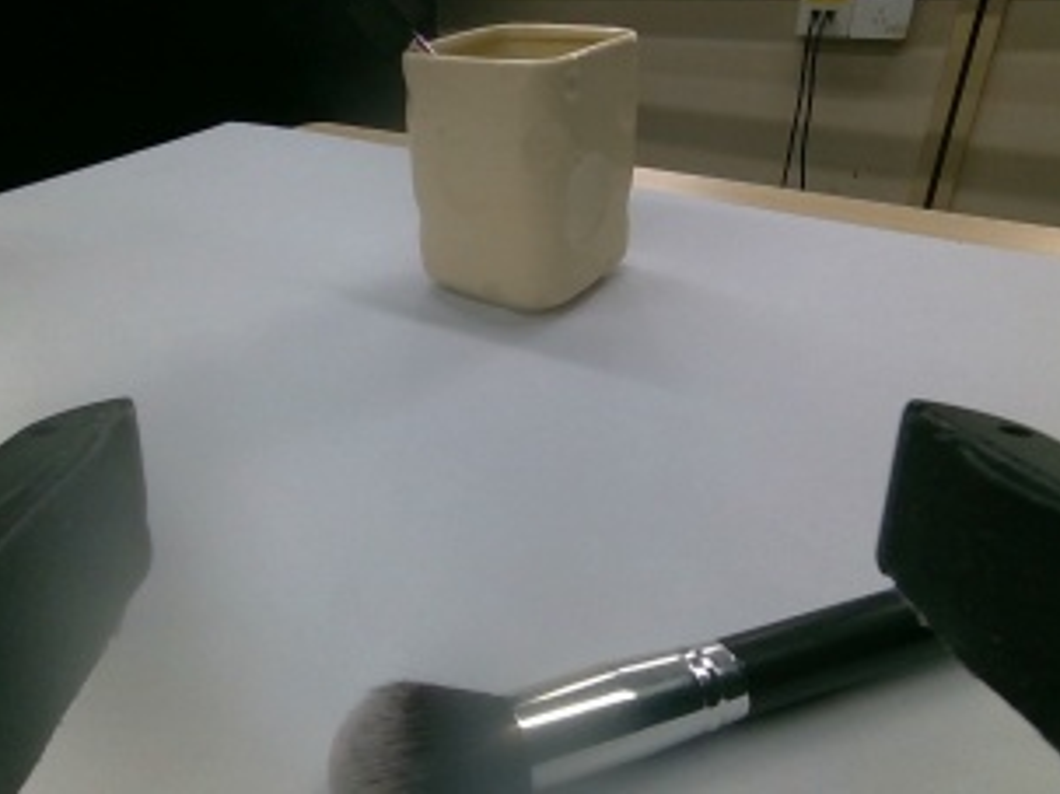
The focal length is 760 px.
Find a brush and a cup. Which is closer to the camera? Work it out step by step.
Brush: pixel (613, 704), depth ≈ 15.7 cm
Cup: pixel (526, 152), depth ≈ 29.6 cm
Comparison: 15.7 < 29.6
Answer: brush
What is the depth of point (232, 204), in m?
0.51
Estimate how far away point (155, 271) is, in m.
0.42
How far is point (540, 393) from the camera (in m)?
0.29
